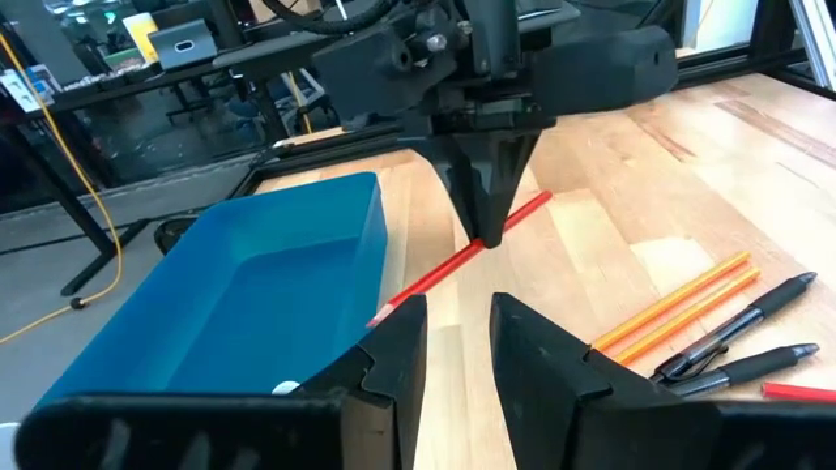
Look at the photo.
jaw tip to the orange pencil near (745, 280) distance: 26.5 cm.
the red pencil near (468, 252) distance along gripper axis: 13.3 cm.
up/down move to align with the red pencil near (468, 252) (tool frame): Down: 3.6 cm.
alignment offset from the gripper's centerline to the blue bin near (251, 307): Left: 16.7 cm, then down: 13.5 cm.
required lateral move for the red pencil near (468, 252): Right.
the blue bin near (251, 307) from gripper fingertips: 32.6 cm.
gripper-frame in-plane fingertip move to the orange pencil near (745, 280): Right: 20.4 cm, then down: 6.5 cm.
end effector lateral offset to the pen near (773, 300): Right: 20.4 cm.
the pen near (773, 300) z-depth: 25.5 cm.
